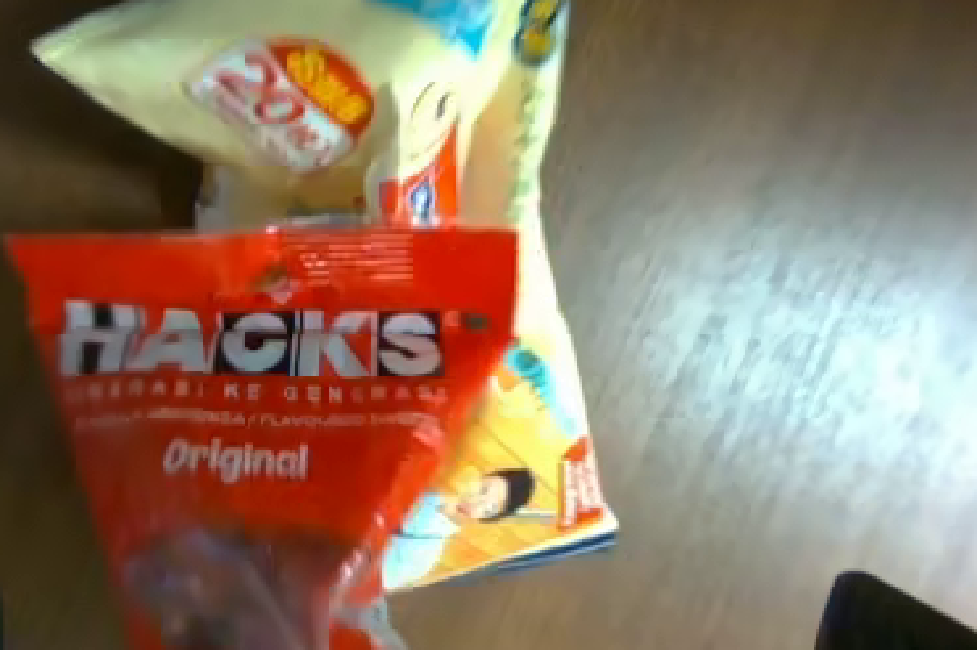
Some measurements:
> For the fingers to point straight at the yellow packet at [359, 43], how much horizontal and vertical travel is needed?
Move 11 millimetres left and 46 millimetres up to align with the yellow packet at [359, 43].
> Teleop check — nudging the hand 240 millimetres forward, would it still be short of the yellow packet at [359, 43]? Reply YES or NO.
NO
